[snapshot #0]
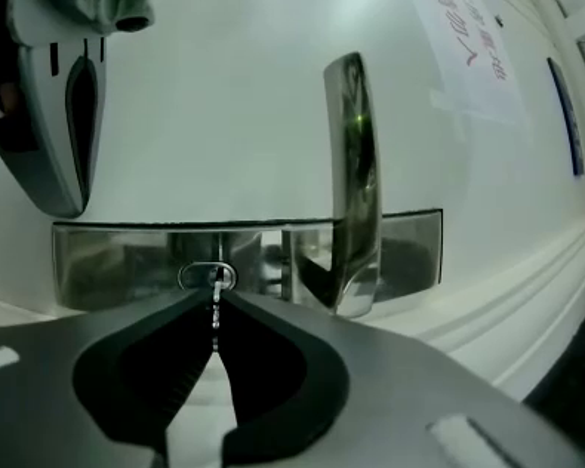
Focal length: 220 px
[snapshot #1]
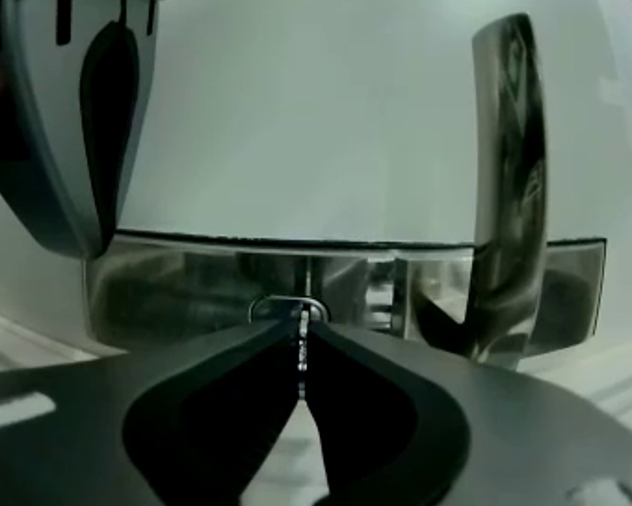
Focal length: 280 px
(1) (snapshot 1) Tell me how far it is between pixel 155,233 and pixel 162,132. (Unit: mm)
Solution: 58
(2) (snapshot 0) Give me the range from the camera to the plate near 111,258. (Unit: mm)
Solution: 125
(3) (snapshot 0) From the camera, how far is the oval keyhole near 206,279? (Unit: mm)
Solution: 141
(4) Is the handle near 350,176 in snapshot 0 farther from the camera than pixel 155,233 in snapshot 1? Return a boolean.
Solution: False
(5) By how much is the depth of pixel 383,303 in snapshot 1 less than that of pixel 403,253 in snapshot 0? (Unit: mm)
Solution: 51
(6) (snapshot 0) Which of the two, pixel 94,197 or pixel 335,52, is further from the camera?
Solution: pixel 335,52
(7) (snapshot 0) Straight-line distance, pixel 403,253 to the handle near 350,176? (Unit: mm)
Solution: 118
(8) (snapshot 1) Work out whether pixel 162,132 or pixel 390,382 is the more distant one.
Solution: pixel 162,132
